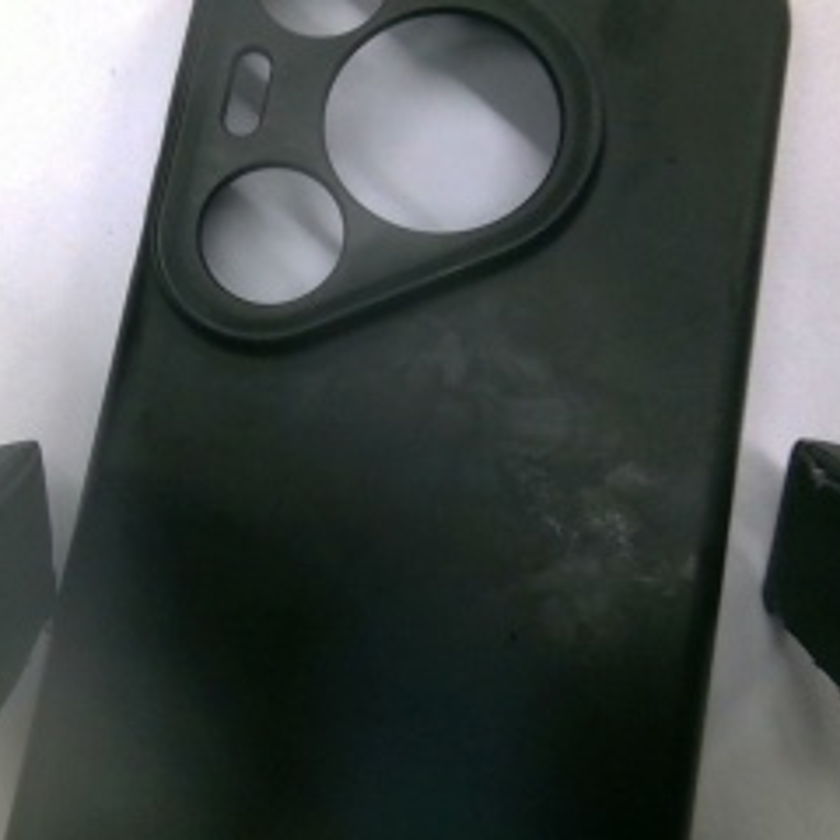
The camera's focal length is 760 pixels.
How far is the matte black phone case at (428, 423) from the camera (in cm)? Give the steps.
True size ≈ 7.0 cm
Opposite edges: (111, 383), (733, 462)
Apparent size = √((733 - 111)² + (462 - 383)²) = 627 px
Distance from the camera = focal length · true size / apparent size = 760 · 7.0 / 627 = 8.5 cm
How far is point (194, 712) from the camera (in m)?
0.081
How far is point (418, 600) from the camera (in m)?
0.079
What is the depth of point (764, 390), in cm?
10.0
